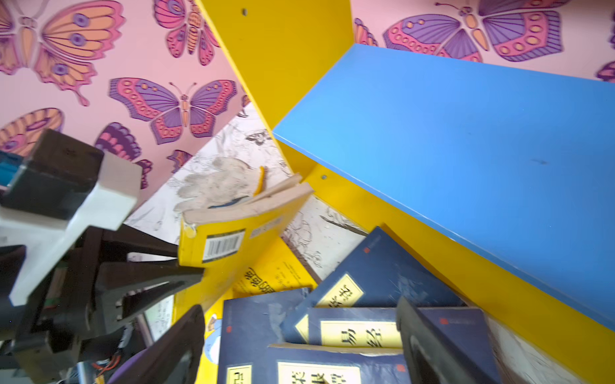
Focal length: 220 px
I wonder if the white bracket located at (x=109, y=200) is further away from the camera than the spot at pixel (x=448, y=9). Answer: no
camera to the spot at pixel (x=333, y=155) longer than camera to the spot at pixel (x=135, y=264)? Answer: yes
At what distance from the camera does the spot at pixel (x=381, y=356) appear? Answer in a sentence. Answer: From the viewpoint of this photo, the spot at pixel (x=381, y=356) is 23.2 centimeters away.
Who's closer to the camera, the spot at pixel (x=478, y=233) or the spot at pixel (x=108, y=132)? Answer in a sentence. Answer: When the spot at pixel (x=478, y=233) and the spot at pixel (x=108, y=132) are compared by distance to the camera, the closer is the spot at pixel (x=478, y=233).
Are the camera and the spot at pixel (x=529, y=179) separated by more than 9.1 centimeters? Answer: yes
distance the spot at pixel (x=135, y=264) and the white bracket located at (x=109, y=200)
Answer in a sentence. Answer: The segment joining the spot at pixel (x=135, y=264) and the white bracket located at (x=109, y=200) has a length of 7.3 centimeters.
